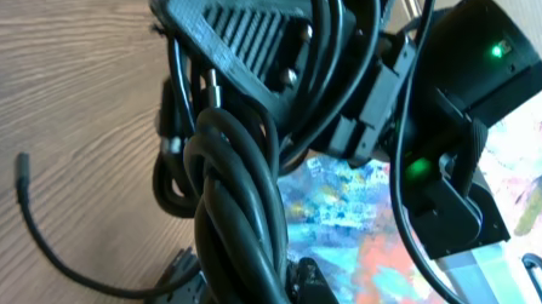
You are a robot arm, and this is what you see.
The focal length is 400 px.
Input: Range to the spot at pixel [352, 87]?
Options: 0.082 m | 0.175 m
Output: 0.175 m
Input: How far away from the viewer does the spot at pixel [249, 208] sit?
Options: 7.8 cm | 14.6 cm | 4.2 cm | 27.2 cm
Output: 7.8 cm
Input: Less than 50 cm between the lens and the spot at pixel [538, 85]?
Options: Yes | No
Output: Yes
